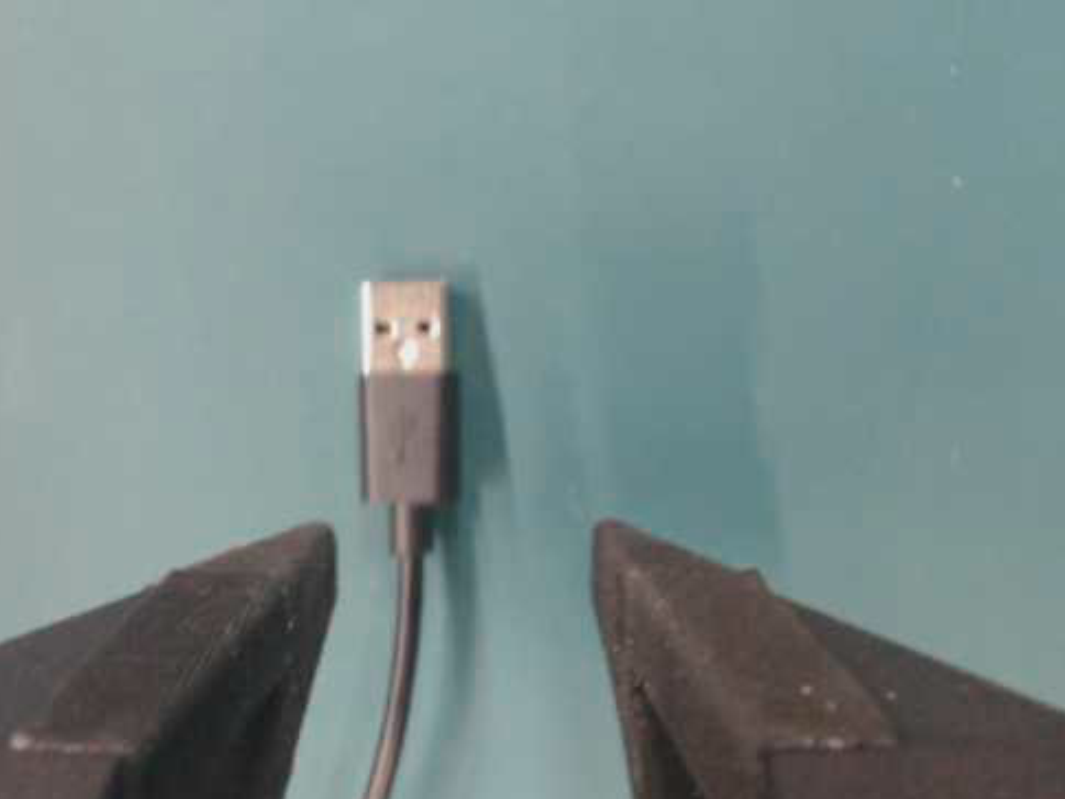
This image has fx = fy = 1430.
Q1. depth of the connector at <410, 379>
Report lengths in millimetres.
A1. Approx. 204 millimetres.

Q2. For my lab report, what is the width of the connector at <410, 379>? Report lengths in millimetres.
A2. Approx. 14 millimetres.

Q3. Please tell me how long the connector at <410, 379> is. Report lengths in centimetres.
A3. Approx. 3.2 centimetres.

